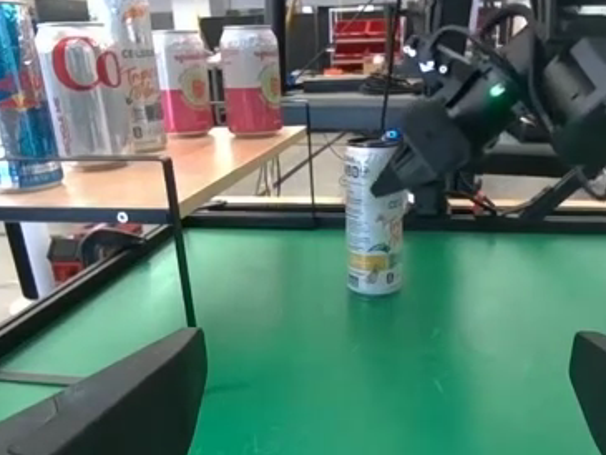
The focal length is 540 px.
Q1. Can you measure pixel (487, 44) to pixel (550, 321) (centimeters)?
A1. 24.8 centimeters

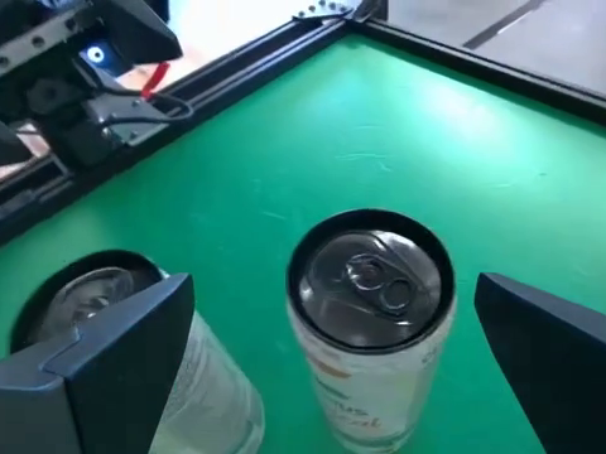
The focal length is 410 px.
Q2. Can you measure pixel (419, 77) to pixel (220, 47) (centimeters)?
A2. 27.7 centimeters

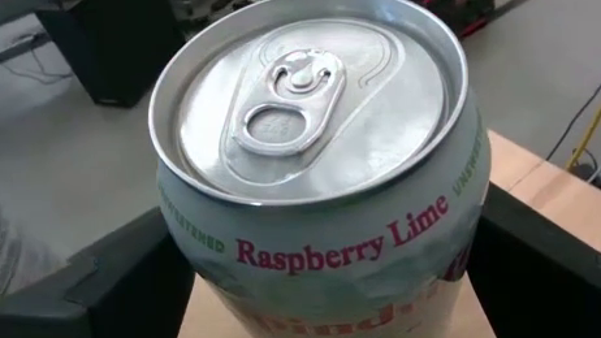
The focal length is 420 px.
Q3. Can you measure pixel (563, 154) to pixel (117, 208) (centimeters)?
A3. 165.0 centimeters

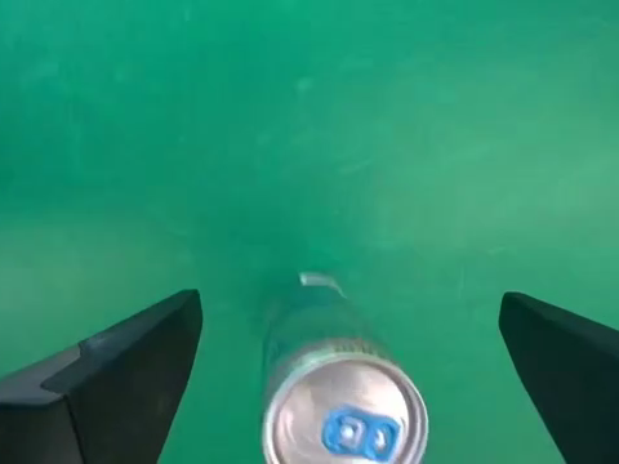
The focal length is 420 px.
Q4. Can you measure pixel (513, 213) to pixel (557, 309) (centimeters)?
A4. 19.9 centimeters

